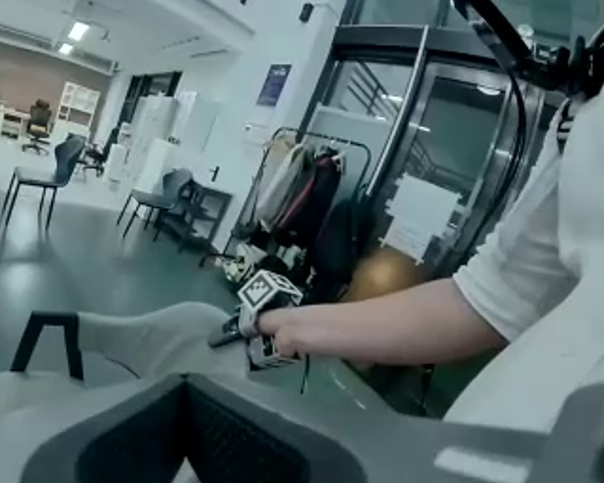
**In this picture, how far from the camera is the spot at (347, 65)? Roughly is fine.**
2.7 m.

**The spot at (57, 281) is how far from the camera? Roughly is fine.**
1.3 m.

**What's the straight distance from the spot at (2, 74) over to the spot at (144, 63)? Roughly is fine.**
2.7 m.

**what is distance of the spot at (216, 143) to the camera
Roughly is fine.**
3.1 m.

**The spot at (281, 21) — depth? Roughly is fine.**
2.7 m.

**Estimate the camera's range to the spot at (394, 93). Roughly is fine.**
2.4 m.

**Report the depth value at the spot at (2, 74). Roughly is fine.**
2.6 m.

